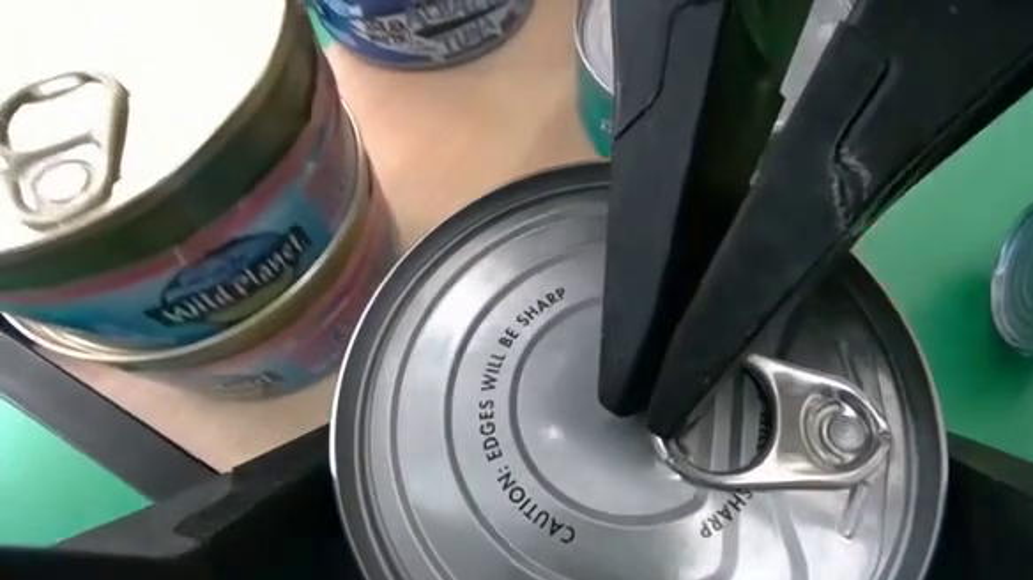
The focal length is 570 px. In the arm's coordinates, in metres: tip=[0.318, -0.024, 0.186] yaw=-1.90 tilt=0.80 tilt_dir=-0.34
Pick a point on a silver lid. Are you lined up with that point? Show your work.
Silver lid: pixel (183, 89)
Going straight down, the gripper lands at: (623, 423)
Gap right in the image ≈ -0.073 m
Gap up in the image ≈ 0.044 m
Image right, in the arm's axes = (cos(yaw), sin(yaw)) = (cos(-1.90), sin(-1.90)) = (-0.323, -0.946)
Image up, in the arm's axes = (-sin(yaw), cos(yaw)) = (0.946, -0.323)
Move = gap right × image right + gap up × image up = -0.073 × (-0.323, -0.946) + 0.044 × (0.946, -0.323) = (0.065, 0.055) m
Goal = tip + move = (0.318, -0.024) + (0.065, 0.055) = (0.383, 0.031) m
Distance to move = √(0.065² + 0.055²) = 0.085 m
Lined up (within 0.02 m)? 0.085 ≥ 0.02, so no
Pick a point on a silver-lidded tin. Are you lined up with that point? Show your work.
Silver-lidded tin: pixel (533, 531)
Going straight down, the gripper lands at: (623, 423)
Gap right in the image ≈ -0.016 m
Gap up in the image ≈ -0.022 m
Image right, in the arm's axes = (cos(yaw), sin(yaw)) = (cos(-1.90), sin(-1.90)) = (-0.323, -0.946)
Image up, in the arm's axes = (-sin(yaw), cos(yaw)) = (0.946, -0.323)
Move = gap right × image right + gap up × image up = -0.016 × (-0.323, -0.946) + (-0.022) × (0.946, -0.323) = (-0.016, 0.022) m
Goal = tip + move = (0.318, -0.024) + (-0.016, 0.022) = (0.302, -0.002) m
Distance to move = √((-0.016)² + 0.022²) = 0.027 m
Lined up (within 0.02 m)? 0.027 ≥ 0.02, so no
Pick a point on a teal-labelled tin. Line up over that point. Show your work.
Teal-labelled tin: pixel (588, 29)
Going straight down, the gripper lands at: (623, 423)
Gap right in the image ≈ -0.005 m
Gap up in the image ≈ 0.113 m
Image right, in the arm's axes = (cos(yaw), sin(yaw)) = (cos(-1.90), sin(-1.90)) = (-0.323, -0.946)
Image up, in the arm's axes = (-sin(yaw), cos(yaw)) = (0.946, -0.323)
Move = gap right × image right + gap up × image up = -0.005 × (-0.323, -0.946) + 0.113 × (0.946, -0.323) = (0.109, -0.032) m
Goal = tip + move = (0.318, -0.024) + (0.109, -0.032) = (0.427, -0.056) m
Distance to move = √(0.109² + (-0.032)²) = 0.114 m
Lined up to begin with (within 0.02 m)? 0.114 ≥ 0.02, so no
